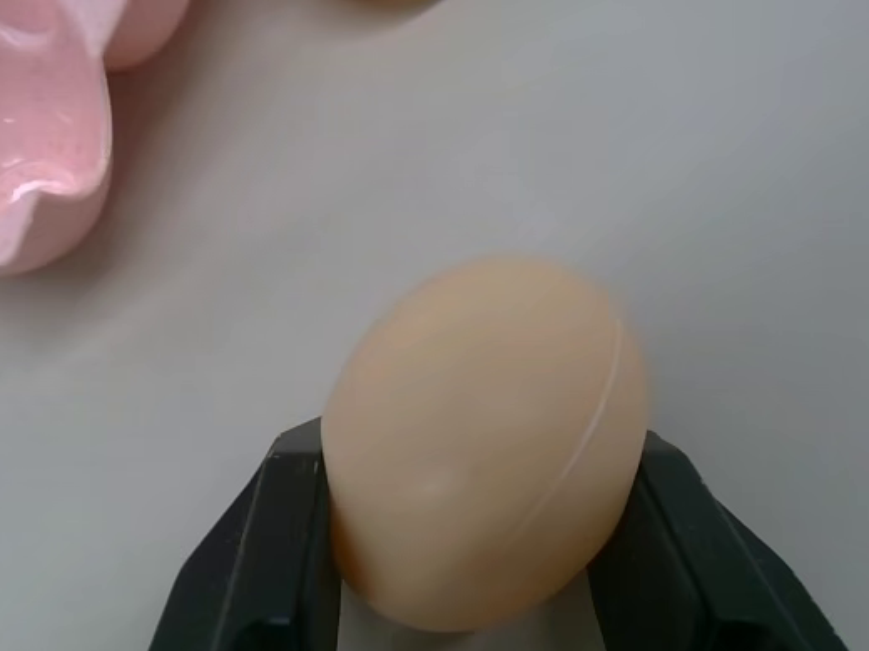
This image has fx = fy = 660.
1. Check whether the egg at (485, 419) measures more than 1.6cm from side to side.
Yes
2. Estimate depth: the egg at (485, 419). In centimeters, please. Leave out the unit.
6.8
